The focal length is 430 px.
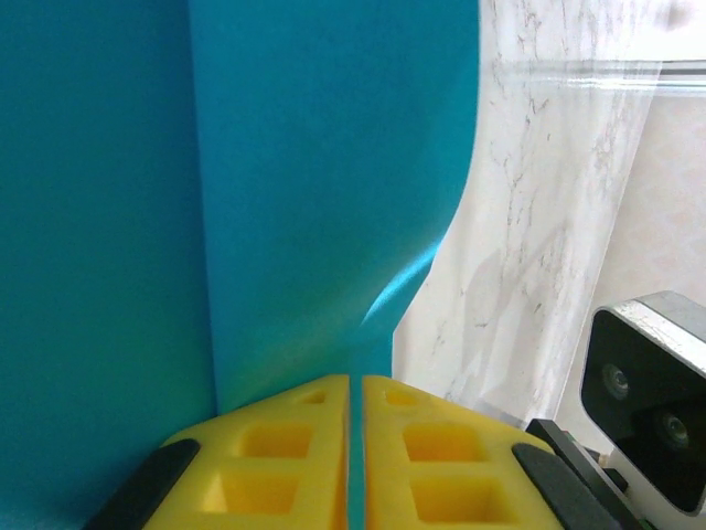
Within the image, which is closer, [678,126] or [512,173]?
[512,173]

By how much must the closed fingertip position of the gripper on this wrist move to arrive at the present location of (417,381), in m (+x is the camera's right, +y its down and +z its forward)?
(0.021, 0.009, 0.048)

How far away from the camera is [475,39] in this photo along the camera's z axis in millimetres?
113

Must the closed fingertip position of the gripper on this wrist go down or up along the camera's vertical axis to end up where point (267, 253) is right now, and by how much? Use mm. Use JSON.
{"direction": "up", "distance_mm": 31}

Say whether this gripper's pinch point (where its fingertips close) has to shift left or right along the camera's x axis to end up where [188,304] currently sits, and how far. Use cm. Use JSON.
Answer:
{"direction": "left", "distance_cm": 2.4}

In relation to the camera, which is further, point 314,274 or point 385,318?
point 385,318

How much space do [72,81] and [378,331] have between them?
3.22 inches

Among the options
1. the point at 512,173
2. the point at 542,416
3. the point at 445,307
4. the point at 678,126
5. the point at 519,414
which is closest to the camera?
the point at 445,307

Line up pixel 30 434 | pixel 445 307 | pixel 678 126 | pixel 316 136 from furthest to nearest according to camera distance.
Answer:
pixel 678 126, pixel 445 307, pixel 316 136, pixel 30 434

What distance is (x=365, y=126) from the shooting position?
0.276 feet

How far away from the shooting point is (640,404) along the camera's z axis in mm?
118

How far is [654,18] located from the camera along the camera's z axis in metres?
0.418

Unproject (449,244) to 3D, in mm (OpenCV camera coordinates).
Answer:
(31, -6, 136)

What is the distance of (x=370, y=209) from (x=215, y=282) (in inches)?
1.54

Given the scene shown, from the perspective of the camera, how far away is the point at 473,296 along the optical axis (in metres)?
0.169

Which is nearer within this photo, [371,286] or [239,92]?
[239,92]

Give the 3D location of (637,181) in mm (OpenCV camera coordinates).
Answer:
(445, -127, 667)

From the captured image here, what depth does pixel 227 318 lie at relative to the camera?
0.068 m

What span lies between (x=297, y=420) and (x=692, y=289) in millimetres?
733

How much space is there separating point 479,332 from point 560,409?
586 millimetres

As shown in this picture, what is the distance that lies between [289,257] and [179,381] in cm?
2.6

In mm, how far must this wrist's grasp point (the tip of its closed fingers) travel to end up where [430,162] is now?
60

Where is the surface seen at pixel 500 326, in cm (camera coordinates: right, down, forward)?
(7.5, 3.2, 21.7)

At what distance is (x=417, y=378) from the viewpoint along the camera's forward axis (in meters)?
0.142

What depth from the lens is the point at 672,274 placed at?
62.5 cm

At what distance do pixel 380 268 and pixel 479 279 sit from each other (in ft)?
0.267

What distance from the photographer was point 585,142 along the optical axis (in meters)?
0.284
